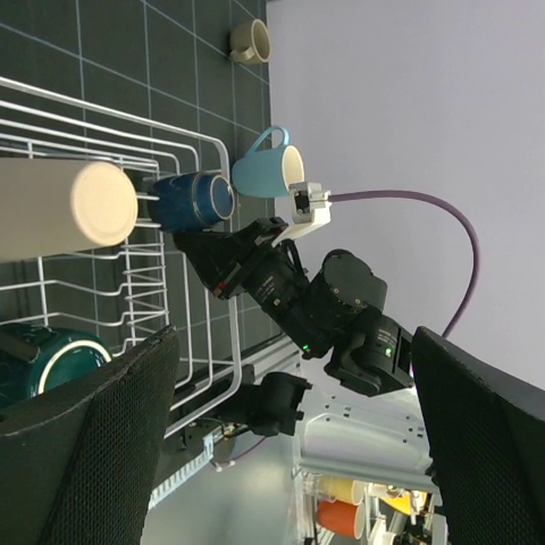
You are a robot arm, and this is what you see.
Compared with the jaws, the dark blue cup located at 195,201 is off to the left.
The distance separating the dark teal-green mug located at 11,362 from the fingertips is 0.283 m.
Looking down the gripper's axis, the fingertips are behind the dark blue cup located at 195,201 by 0.285 m.
